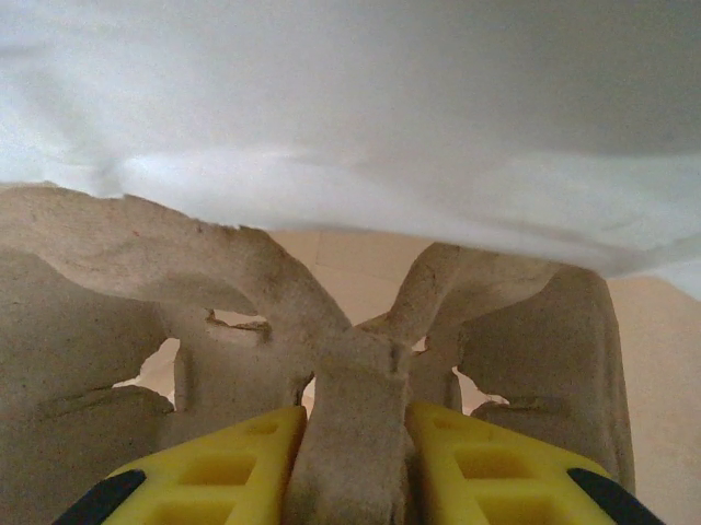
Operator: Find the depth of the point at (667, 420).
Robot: The depth at the point at (667, 420) is 270 millimeters.
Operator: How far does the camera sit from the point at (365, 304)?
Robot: The point at (365, 304) lies at roughly 275 millimeters from the camera.
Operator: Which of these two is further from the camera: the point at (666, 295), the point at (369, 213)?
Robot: Of the point at (666, 295) and the point at (369, 213), the one farther from the camera is the point at (666, 295).
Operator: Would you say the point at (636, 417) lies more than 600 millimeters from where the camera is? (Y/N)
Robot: N
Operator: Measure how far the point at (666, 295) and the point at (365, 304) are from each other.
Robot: The segment joining the point at (666, 295) and the point at (365, 304) has a length of 187 millimeters.
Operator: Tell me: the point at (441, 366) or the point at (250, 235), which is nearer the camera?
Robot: Of the point at (441, 366) and the point at (250, 235), the lower depth value goes to the point at (250, 235).
